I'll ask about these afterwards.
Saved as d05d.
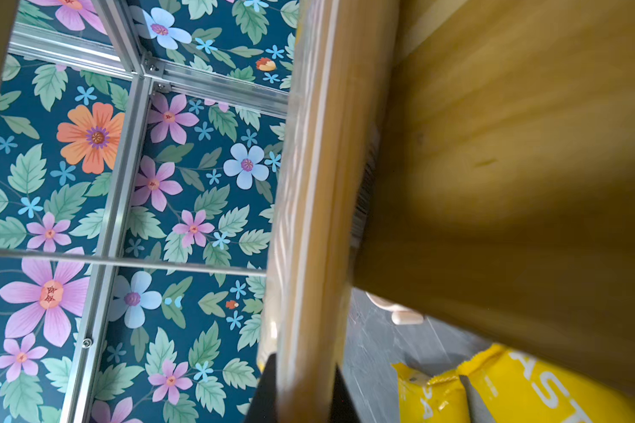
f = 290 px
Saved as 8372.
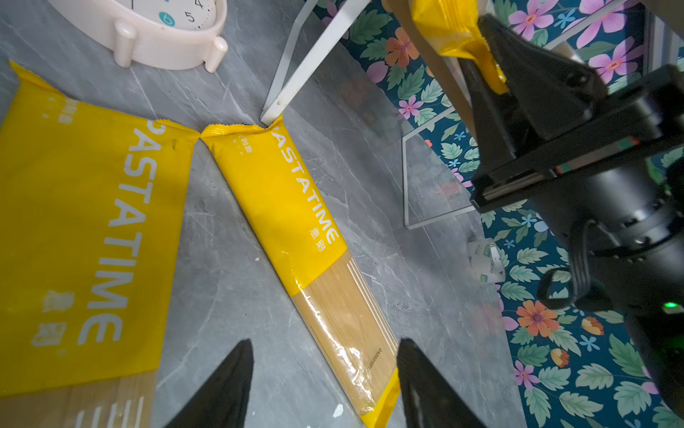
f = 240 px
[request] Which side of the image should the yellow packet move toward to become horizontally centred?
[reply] Right
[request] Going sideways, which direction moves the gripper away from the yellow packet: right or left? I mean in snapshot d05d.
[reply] Left
